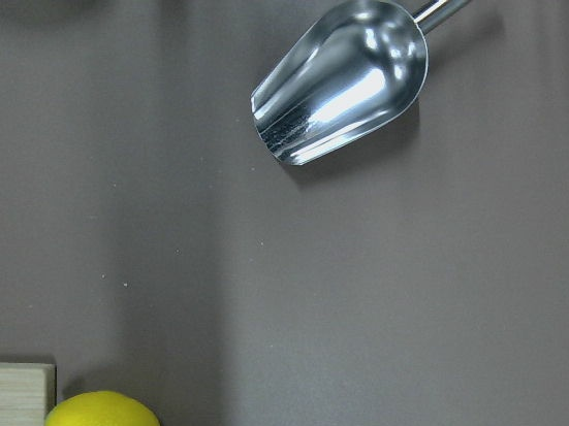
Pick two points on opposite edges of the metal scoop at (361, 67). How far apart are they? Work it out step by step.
Actual size: about 9.7 cm
Endpoints: (318, 19), (403, 113)
Size in pixels = sqrt((403 - 318)^2 + (113 - 19)^2) = 127 px
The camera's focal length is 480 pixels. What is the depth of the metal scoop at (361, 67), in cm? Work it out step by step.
Depth = focal length * actual size / size in pixels = 480 * 9.7 / 127 = 36.7 cm
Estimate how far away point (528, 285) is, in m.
0.409
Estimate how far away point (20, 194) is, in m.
0.396
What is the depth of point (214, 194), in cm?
40.1
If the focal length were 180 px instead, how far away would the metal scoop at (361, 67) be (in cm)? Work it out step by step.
Depth = focal length * actual size / size in pixels = 180 * 9.7 / 127 = 13.7 cm
